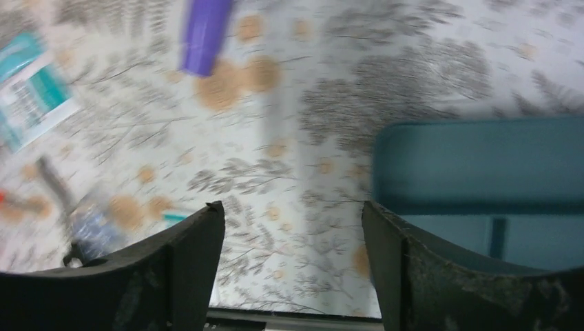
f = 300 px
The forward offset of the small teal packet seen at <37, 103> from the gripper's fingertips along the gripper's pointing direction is 157 millimeters.
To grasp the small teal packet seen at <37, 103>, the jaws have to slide left.
